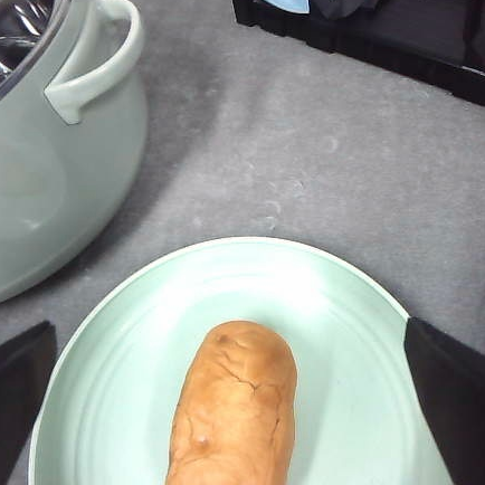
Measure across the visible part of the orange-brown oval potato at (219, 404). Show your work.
Real size ≈ 4.9 cm
Opposite edges: (180, 400), (293, 413)
Size in the image = √((293 - 180)² + (413 - 400)²) = 114 px
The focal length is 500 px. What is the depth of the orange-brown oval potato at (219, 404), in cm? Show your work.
Distance = focal length · real size / size in the image = 500 · 4.9 / 114 = 21.5 cm
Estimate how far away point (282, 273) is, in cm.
28.8
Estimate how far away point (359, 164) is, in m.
0.33
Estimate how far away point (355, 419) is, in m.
0.25
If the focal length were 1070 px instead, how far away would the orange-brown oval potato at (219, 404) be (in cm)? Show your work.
Distance = focal length · real size / size in the image = 1070 · 4.9 / 114 = 46.0 cm
